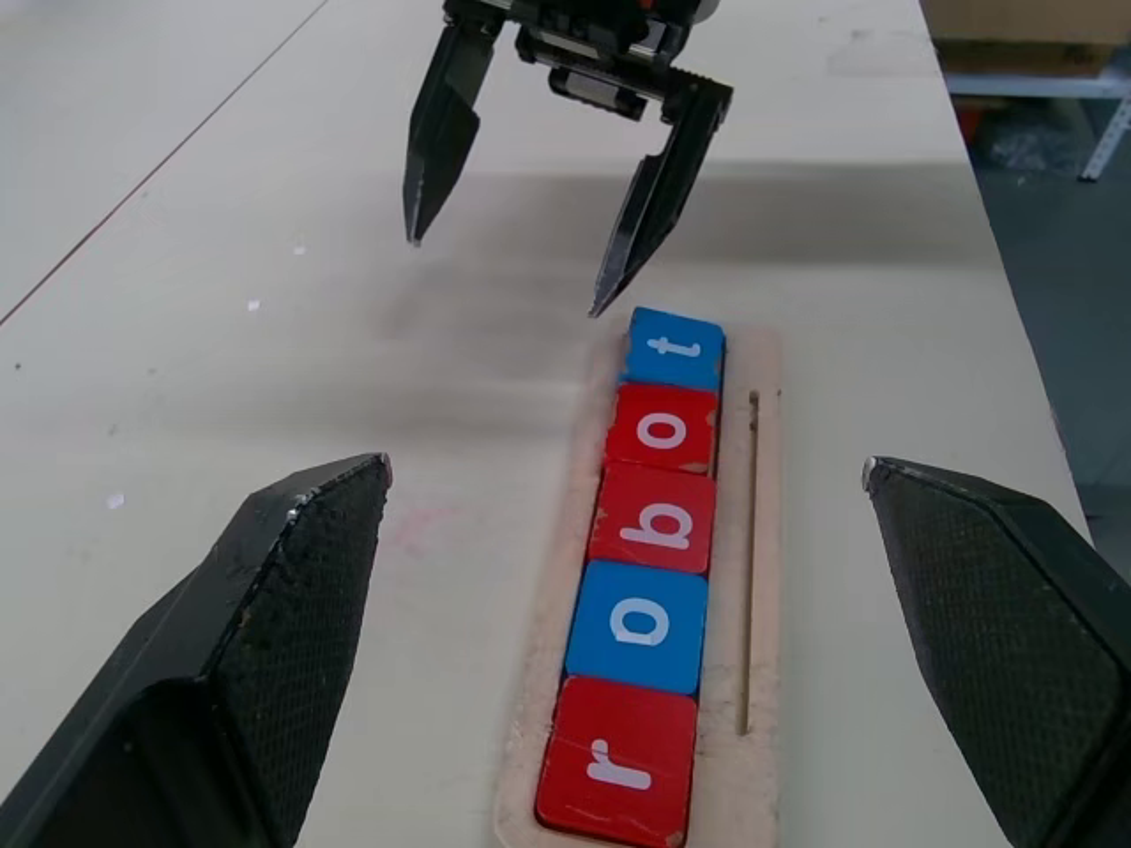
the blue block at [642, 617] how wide 1.2 inches
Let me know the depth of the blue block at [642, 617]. 6.6 inches
